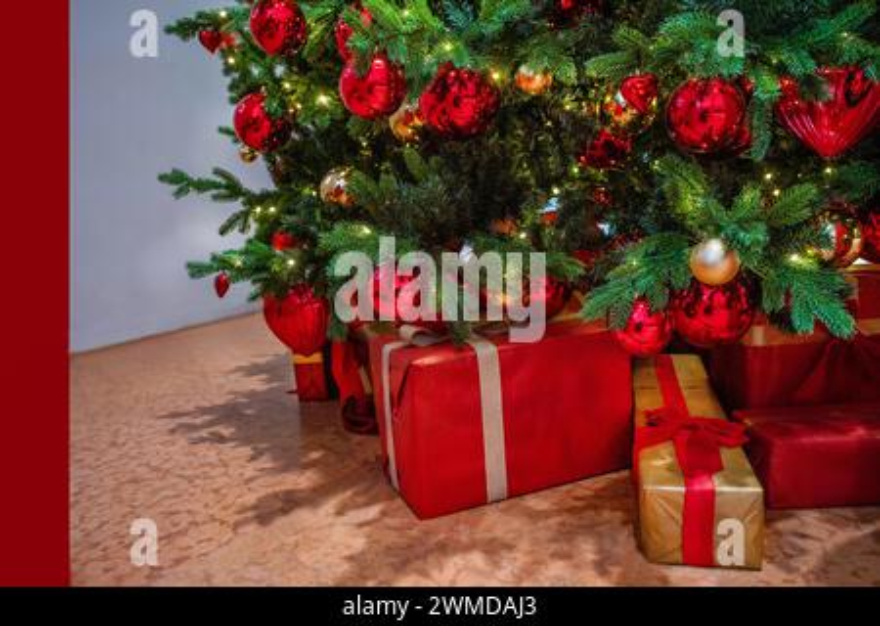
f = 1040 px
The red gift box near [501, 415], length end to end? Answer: 1.4 feet.
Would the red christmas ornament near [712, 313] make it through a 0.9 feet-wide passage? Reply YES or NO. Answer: YES.
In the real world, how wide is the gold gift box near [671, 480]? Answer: 0.6 feet.
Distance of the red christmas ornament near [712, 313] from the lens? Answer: 5.0 feet.
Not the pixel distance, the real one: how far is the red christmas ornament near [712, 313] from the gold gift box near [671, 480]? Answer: 0.9 feet.
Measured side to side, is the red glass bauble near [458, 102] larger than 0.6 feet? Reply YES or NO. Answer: NO.
